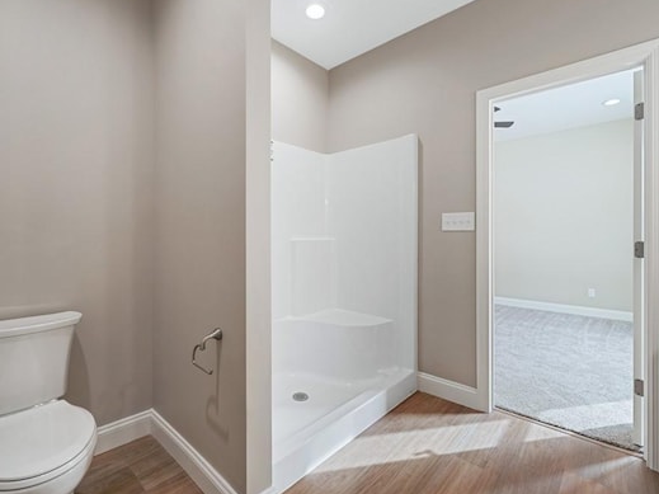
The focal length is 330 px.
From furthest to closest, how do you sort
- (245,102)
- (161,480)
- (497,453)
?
1. (497,453)
2. (161,480)
3. (245,102)

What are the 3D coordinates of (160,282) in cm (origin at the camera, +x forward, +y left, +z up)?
(181, 97, -20)

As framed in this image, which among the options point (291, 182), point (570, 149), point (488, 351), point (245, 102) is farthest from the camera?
point (570, 149)

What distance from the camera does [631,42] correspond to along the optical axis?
1753 mm

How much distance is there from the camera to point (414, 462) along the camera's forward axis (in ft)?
5.74

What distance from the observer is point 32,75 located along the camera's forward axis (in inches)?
56.0

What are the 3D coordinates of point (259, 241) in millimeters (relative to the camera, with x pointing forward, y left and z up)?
(1283, 282, 22)

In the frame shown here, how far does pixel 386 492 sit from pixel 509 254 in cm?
514

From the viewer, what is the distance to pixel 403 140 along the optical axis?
2.53 meters

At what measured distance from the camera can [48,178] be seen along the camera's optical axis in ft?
4.86

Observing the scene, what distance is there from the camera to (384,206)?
269 cm

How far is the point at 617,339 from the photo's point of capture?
13.1 ft

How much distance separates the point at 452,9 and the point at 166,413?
316cm

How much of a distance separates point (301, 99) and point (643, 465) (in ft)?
10.3

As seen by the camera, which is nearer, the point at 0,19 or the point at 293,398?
the point at 0,19

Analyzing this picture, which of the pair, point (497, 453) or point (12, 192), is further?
point (497, 453)

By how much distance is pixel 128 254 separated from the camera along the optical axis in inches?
69.7

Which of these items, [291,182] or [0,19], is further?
[291,182]

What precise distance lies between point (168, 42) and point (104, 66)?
14.2 inches

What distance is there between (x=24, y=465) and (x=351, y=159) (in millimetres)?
2661

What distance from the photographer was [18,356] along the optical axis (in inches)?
52.1

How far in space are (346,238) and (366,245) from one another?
23 centimetres

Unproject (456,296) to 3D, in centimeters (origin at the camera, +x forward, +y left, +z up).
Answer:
(236, -87, -34)
